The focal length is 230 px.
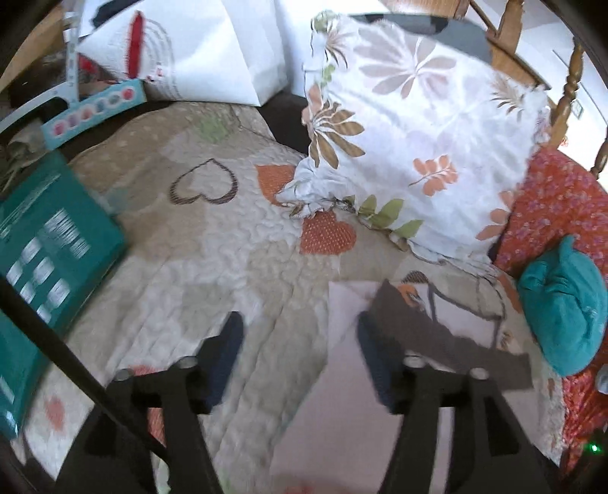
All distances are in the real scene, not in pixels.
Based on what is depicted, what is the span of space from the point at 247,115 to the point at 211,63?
0.16m

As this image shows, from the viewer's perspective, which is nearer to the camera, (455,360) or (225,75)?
(455,360)

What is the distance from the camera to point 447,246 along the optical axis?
13.55 inches

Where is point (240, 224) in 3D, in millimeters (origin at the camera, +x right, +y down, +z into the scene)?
(-80, -41, 302)

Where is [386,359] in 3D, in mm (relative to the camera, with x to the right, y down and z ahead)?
(32, 39, 77)

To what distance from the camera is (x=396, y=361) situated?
74mm

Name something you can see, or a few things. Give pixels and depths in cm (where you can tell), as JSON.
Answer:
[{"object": "narrow pale blue carton", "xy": [95, 106]}, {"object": "teal box", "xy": [49, 247]}, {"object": "floral pillow", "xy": [414, 133], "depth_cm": 29.0}, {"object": "bare bedspread", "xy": [213, 243], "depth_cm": 27.3}, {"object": "white bag", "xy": [205, 53]}, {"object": "teal fleece", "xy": [562, 304]}]

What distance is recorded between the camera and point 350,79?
0.29m

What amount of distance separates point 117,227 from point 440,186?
1.410 feet

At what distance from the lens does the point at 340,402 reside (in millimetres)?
204

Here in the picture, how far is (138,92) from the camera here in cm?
27.0

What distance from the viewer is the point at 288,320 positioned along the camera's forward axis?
246mm

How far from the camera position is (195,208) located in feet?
0.97

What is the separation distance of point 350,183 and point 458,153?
183mm

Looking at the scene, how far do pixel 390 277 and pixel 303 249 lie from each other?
13.1cm

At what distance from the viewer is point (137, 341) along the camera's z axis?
0.18 metres

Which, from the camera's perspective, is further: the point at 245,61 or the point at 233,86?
the point at 233,86
